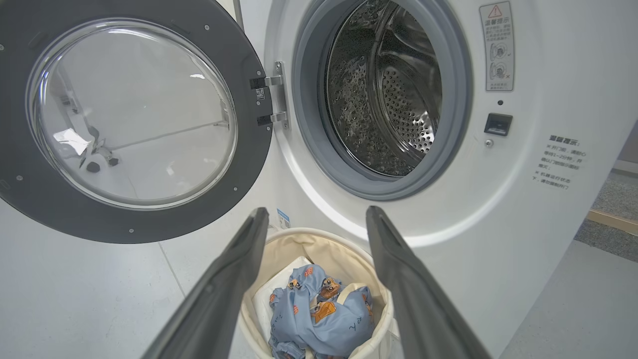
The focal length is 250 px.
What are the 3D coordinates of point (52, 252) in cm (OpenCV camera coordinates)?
(-94.1, 26.6, 82.9)

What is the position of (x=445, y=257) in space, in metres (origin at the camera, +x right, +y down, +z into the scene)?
(0.185, 0.114, 0.347)

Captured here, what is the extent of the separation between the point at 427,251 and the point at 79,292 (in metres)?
0.927

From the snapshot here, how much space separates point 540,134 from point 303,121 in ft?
1.284

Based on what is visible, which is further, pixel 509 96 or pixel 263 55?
pixel 263 55

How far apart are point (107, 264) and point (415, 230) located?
3.076ft

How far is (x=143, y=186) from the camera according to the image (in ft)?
1.469

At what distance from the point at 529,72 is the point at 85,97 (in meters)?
0.570

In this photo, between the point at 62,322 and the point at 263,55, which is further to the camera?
the point at 62,322

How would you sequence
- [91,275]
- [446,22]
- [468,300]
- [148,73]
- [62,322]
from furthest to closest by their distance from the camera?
[91,275], [62,322], [148,73], [468,300], [446,22]

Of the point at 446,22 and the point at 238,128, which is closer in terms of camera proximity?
the point at 446,22

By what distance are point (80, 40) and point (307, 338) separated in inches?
21.32

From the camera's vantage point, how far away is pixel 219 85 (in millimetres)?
452

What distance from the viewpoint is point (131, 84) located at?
38.6 centimetres

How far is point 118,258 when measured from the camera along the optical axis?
0.798 metres

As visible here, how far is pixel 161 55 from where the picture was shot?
392 millimetres

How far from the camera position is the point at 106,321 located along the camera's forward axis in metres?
0.587

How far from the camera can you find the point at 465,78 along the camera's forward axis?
0.867 ft

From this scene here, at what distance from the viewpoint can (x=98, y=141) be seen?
38.9 centimetres

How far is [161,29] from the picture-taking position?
378mm

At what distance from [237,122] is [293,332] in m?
0.386

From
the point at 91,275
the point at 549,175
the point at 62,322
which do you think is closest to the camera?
the point at 549,175

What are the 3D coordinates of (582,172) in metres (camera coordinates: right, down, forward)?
(0.236, -0.004, 0.205)
